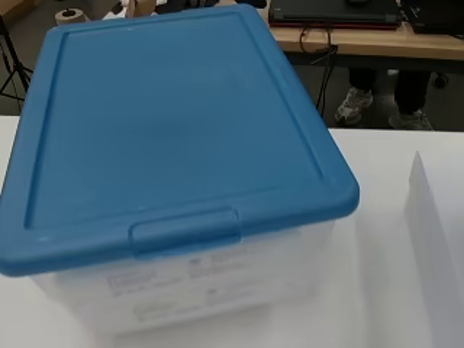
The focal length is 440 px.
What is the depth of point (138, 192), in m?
0.383
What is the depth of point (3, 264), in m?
0.329
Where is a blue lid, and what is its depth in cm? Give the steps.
Pixel: (173, 135)
Endpoints: (12, 155), (316, 111)
Size in pixels = √((316 − 12)² + (155 − 111)²) = 307 px
True size ≈ 29.5 cm
Distance = focal length × true size ÷ size in pixels = 440 × 29.5 ÷ 307 = 42.3 cm
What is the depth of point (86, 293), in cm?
40.3
